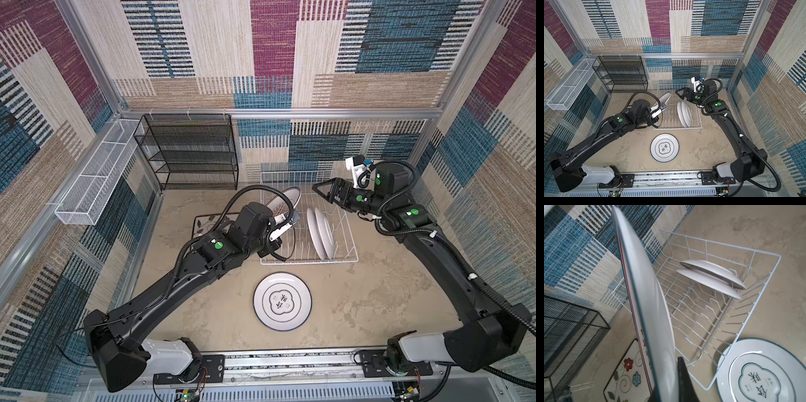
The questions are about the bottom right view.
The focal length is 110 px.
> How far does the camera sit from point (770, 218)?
It's 420 mm away.
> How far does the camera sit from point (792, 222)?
It's 384 mm away.
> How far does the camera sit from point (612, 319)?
It's 571 mm away.
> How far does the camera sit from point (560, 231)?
It's 330 mm away.
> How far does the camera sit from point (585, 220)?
It's 361 mm away.
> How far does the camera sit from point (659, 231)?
It's 578 mm away.
